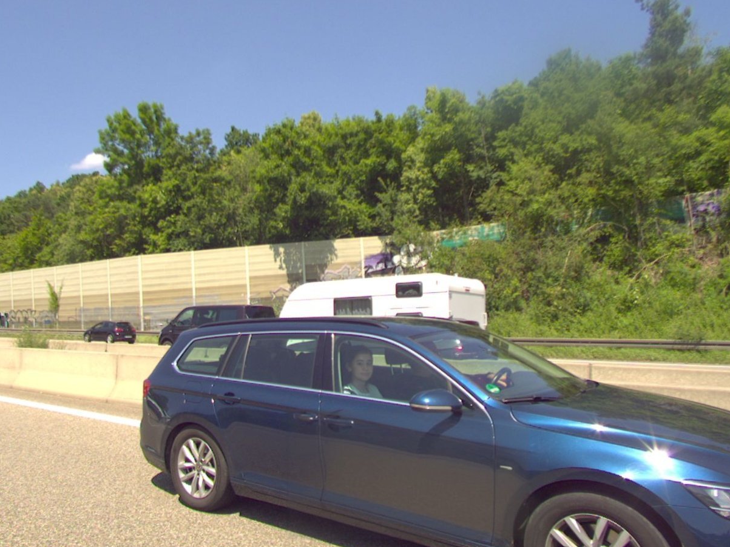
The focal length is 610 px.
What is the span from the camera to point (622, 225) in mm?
32513

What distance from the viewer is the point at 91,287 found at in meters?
45.5

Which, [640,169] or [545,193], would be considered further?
[545,193]

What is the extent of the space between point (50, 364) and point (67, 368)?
640 mm

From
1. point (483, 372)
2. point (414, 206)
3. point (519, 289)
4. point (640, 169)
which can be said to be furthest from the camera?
point (414, 206)

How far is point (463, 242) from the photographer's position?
39870 mm

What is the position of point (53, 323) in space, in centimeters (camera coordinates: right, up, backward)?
(-2659, -410, -4866)

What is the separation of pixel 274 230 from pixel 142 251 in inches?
462

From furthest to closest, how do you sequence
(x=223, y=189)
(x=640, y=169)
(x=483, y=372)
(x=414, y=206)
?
(x=223, y=189) > (x=414, y=206) > (x=640, y=169) > (x=483, y=372)

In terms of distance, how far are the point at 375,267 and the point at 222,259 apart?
10777 millimetres

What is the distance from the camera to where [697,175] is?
33439 millimetres

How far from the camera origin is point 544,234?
34467 mm

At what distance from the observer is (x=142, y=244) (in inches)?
1855

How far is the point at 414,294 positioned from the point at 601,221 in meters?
23.9

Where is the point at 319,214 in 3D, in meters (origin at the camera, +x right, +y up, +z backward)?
(-3.14, 3.87, -41.14)

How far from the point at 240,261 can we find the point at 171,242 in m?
6.29

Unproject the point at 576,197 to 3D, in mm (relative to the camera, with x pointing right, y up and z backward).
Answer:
(11087, 3887, -34375)

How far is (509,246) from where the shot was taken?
34.2 metres

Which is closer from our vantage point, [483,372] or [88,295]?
[483,372]

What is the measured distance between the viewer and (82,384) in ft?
33.3

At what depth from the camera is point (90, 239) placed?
4941 centimetres

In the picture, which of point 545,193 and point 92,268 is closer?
point 545,193

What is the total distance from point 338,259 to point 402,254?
14.1 ft
